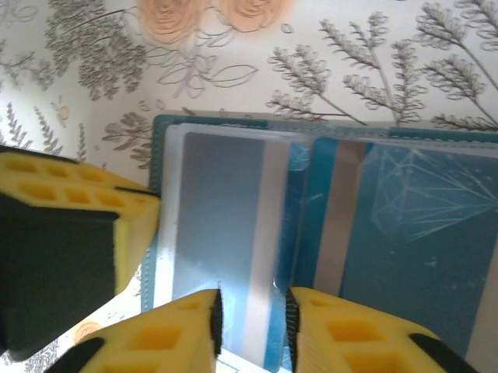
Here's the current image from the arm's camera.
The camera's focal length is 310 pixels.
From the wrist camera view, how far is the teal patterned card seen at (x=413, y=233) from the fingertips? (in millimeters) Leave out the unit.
51
